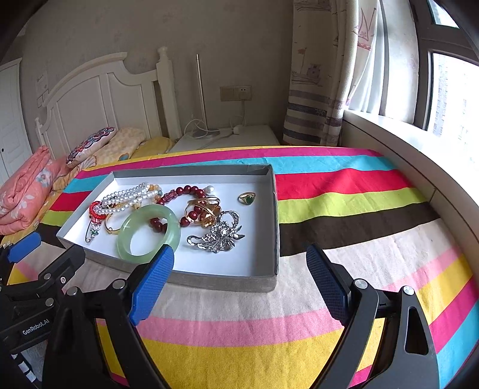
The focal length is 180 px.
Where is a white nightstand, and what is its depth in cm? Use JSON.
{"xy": [251, 135], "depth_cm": 90.2}
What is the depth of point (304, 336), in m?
0.109
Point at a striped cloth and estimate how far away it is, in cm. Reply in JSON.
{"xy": [346, 200], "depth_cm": 23.5}
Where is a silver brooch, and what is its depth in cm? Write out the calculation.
Position in the image: (221, 237)
Opposite edges: (202, 248), (239, 220)
Size in the image = √((239 − 202)² + (248 − 220)²) = 46 px
True size ≈ 4.9 cm
Distance = focal length × true size ÷ size in the image = 180 × 4.9 ÷ 46 = 19.2 cm
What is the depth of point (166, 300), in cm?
14.1
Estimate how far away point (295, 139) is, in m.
0.756
